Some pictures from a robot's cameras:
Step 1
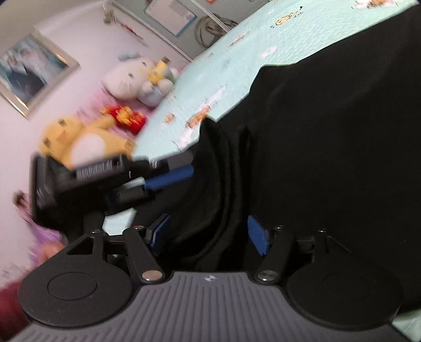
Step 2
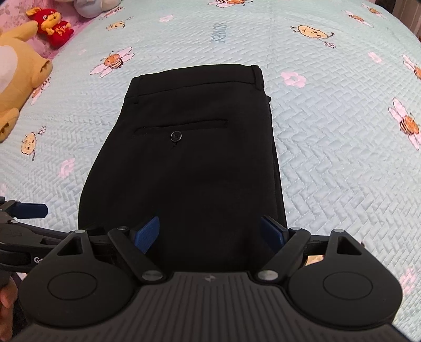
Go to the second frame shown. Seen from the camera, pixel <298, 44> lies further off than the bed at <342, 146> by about 4.3 inches.
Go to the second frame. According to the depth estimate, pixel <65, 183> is 13.0 inches from the camera.
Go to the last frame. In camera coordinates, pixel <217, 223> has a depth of 7.5 inches.
